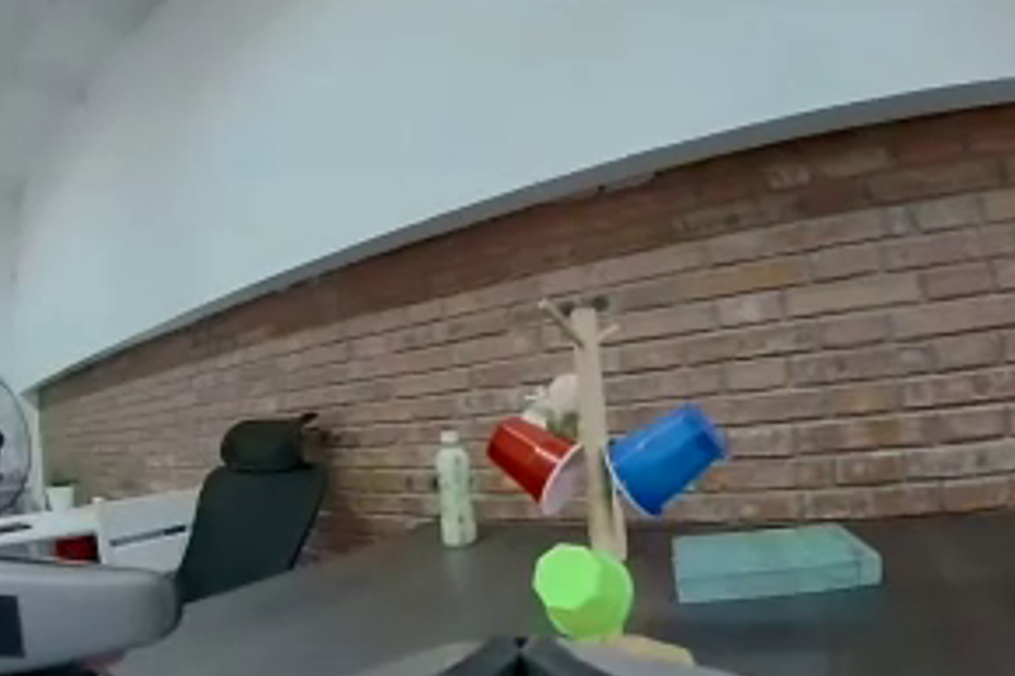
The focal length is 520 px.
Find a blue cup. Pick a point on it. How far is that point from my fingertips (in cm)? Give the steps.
Where the fingertips would meet: pixel (485, 625), depth ≈ 10.7 cm
Blue cup: pixel (659, 460), depth ≈ 39.9 cm
Forward = object depth - fingertip depth = 39.9 - 10.7 = 29.2 cm
Right of the fingertips ≈ 11.7 cm
Down from the fingertips ≈ 1.2 cm
Straight-line distance = √(forward² + right² + down²) = √(29.2² + 11.7² + 1.2²) = 31.5 cm
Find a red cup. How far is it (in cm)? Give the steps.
Position in the image: (540, 460)
Edges: (502, 422), (569, 488)
Span in pixels = √((569 - 502)² + (488 - 422)²) = 94 px
Actual span ≈ 8.5 cm
Depth = focal length · actual span / span in pixels = 520 · 8.5 / 94 = 47.0 cm
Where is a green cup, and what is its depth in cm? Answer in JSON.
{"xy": [579, 586], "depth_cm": 35.3}
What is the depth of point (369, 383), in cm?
136.7
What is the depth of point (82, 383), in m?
2.667
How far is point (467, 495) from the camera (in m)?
1.002
